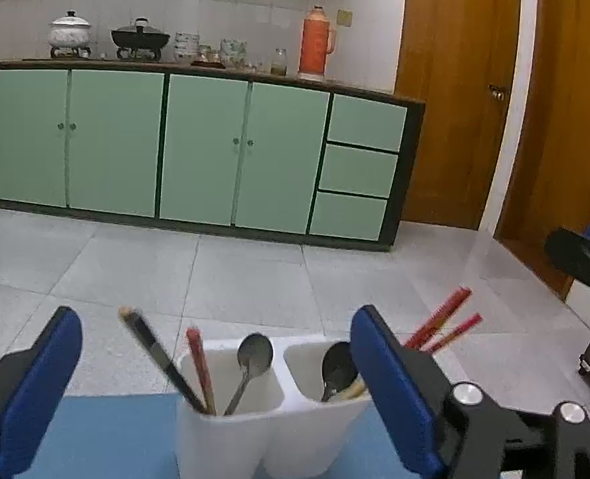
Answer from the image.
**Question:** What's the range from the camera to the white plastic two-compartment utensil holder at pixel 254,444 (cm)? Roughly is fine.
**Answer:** around 28 cm

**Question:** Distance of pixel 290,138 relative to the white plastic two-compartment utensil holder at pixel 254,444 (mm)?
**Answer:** around 1653 mm

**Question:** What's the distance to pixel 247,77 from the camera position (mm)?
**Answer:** around 1673 mm

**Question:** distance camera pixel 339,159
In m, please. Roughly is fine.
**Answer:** around 1.89 m

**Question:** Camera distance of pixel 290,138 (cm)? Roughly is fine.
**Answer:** around 181 cm

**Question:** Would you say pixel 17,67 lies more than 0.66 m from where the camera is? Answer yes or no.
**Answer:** yes

